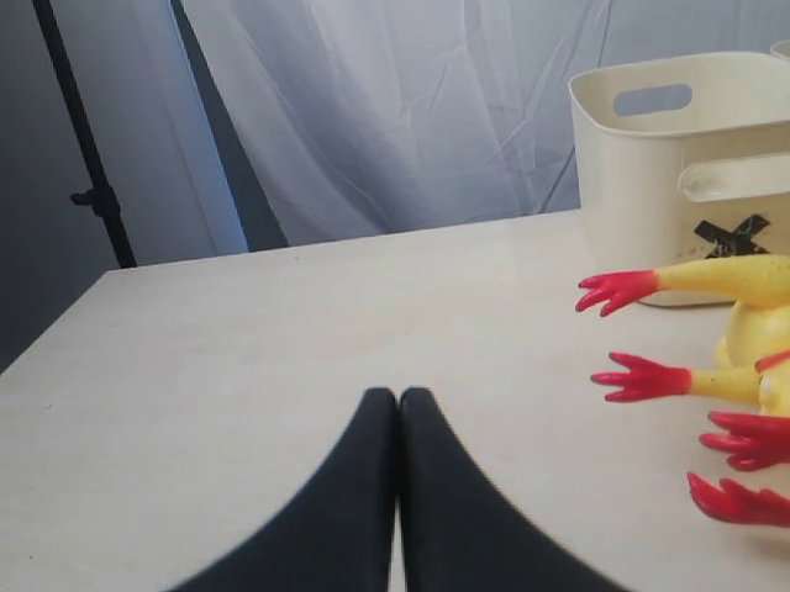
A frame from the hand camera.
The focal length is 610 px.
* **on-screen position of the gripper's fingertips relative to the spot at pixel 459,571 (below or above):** above
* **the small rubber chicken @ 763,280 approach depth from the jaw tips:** 8.4 in
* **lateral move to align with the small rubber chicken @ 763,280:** 8.0 in to the right
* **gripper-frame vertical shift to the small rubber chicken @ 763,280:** 2.1 in down
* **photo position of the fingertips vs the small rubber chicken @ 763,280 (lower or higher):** lower
